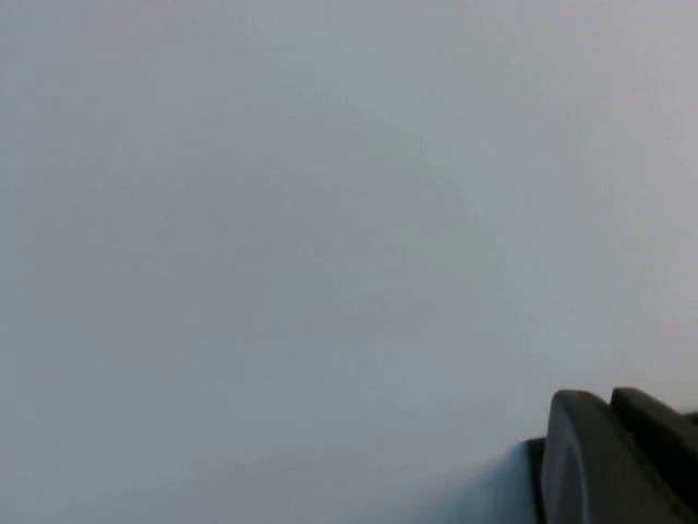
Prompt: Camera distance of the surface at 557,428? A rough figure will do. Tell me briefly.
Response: Estimated at 11 cm.

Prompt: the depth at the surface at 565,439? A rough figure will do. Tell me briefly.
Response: That's 10 cm.

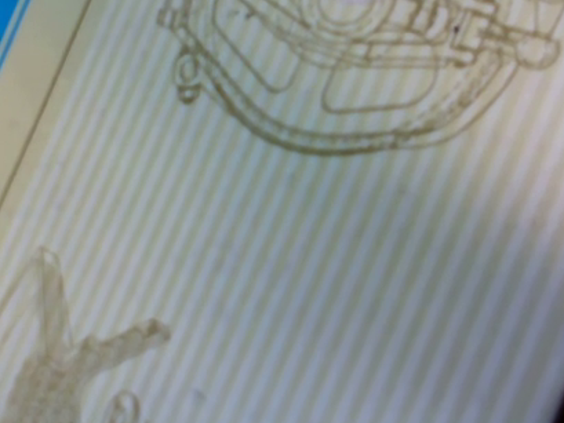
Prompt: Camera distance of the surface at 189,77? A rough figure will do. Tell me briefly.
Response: Estimated at 13 cm.

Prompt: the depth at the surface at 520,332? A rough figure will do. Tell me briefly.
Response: That's 11 cm.

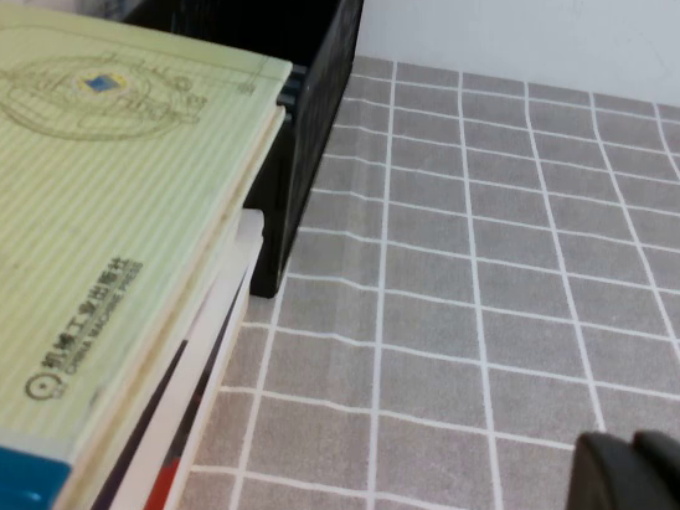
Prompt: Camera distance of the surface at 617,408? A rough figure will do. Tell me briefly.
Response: Estimated at 33 cm.

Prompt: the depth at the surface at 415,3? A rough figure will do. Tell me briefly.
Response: That's 54 cm.

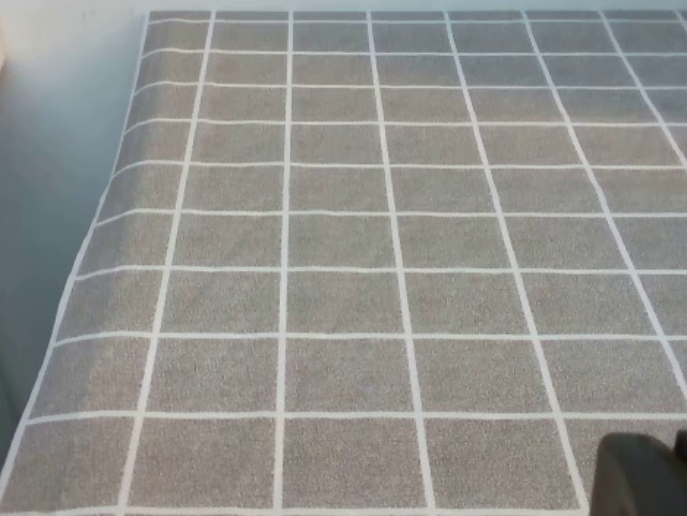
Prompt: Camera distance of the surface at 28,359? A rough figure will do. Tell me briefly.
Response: Estimated at 74 cm.

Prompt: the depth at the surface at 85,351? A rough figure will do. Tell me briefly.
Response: That's 33 cm.

